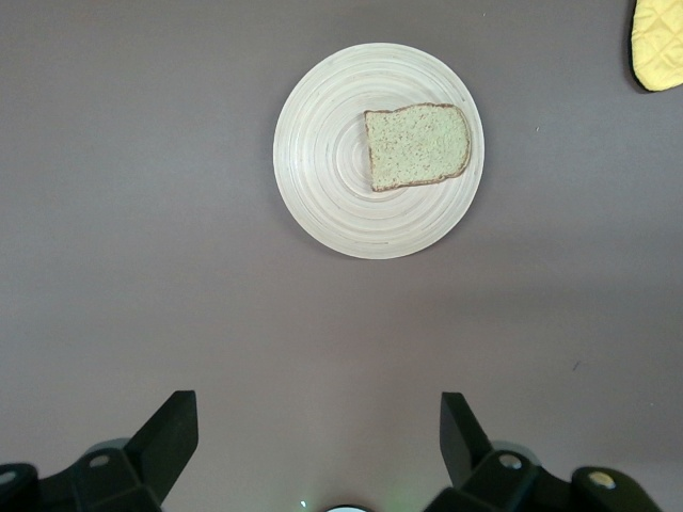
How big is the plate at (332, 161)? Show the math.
Physical size ≈ 30.4 cm
Edges: (379, 43), (379, 259)
Size in pixels = 259 - 43 = 216 px
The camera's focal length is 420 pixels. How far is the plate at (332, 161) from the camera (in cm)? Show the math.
Distance from the camera = focal length * physical size / size in pixels = 420 * 30.4 / 216 = 59.1 cm
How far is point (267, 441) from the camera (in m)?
0.71
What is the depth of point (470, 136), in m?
0.58
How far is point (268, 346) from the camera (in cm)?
68.7
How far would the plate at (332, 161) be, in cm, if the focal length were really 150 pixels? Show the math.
Distance from the camera = focal length * physical size / size in pixels = 150 * 30.4 / 216 = 21.1 cm
